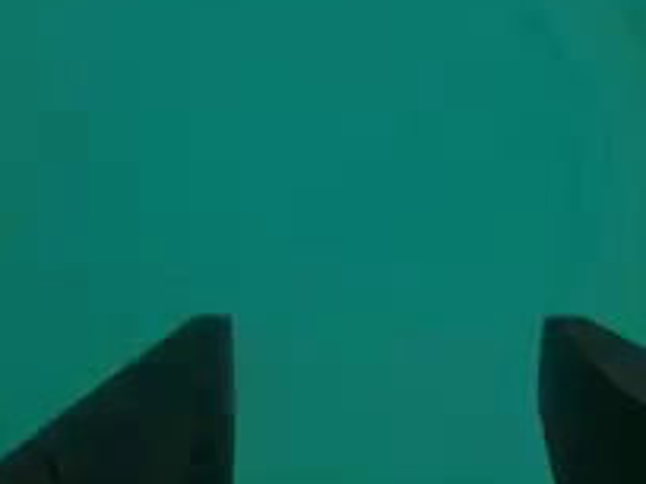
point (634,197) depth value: 25.8 centimetres
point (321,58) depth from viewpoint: 24.0 centimetres
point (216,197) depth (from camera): 23.0 centimetres
